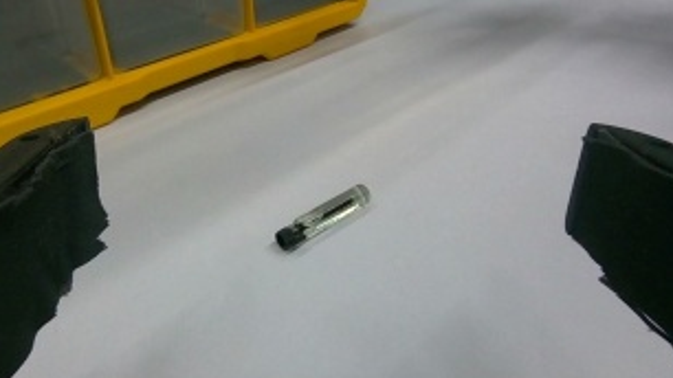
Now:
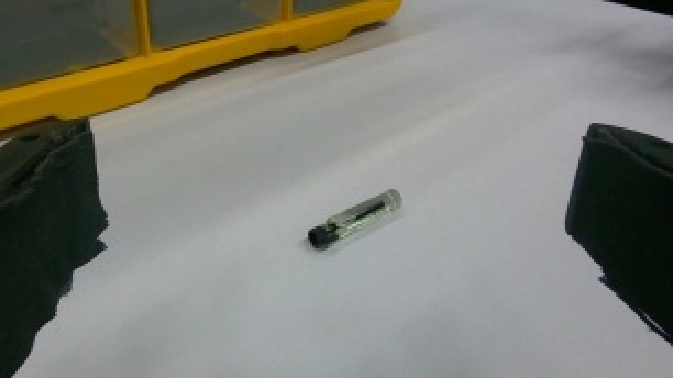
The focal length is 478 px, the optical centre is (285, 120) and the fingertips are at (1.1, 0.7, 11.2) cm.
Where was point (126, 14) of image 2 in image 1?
[85, 38]
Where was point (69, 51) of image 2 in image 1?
[31, 81]
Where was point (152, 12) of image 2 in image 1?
[111, 33]
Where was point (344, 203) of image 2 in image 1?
[311, 203]
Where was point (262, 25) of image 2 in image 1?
[227, 37]
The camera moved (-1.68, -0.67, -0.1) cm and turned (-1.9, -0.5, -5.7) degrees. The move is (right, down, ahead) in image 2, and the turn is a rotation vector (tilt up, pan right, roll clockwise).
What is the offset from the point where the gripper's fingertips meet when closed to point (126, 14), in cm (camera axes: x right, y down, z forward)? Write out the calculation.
Match in image 1: (85, 38)
Lens distortion: small
Corrected for the turn = (85, 38) rotated by (1.9, 0.5, 5.7) degrees = (98, 3)
Disparity in x = 98 - 126 = -28 px
Pixels from centre = 98 - 285 = -187 px
Depth = (focal length * move right - pixels from centre * move ahead) / disparity = (478 * (-1.68) - (-187) * (-0.1)) / (-28) = (-803.04 - 18.7) / (-28) = -821.74 / (-28) = 29.3 cm
Right of the camera = (x - centre x) * depth / focal length = (126 - 285) * 29.3 / 478 = -9.7 cm
Down from the camera = (y - centre y) * depth / focal length = (14 - 120) * 29.3 / 478 = -6.5 cm
Offset = (right, down, depth) - fingertips = (-9.7, -6.5, 29.3) - (1.1, 0.7, 11.2) = (-10.8, -7.2, 18.1) cm
Is that point where the fingertips would close? no
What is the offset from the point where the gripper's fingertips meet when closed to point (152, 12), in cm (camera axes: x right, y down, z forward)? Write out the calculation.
Match in image 1: (111, 33)
Lens distortion: small
Corrected for the turn = (111, 33) rotated by (1.9, 0.5, 5.7) degrees = (125, 0)
Disparity in x = 125 - 152 = -27 px
Pixels from centre = 125 - 285 = -160 px
Depth = (focal length * move right - pixels from centre * move ahead) / disparity = (478 * (-1.68) - (-160) * (-0.1)) / (-27) = (-803.04 - 16) / (-27) = -819.04 / (-27) = 30.3 cm
Right of the camera = (x - centre x) * depth / focal length = (152 - 285) * 30.3 / 478 = -8.4 cm
Down from the camera = (y - centre y) * depth / focal length = (12 - 120) * 30.3 / 478 = -6.8 cm
Offset = (right, down, depth) - fingertips = (-8.4, -6.8, 30.3) - (1.1, 0.7, 11.2) = (-9.5, -7.5, 19.1) cm
Is that point where the fingertips would close? no
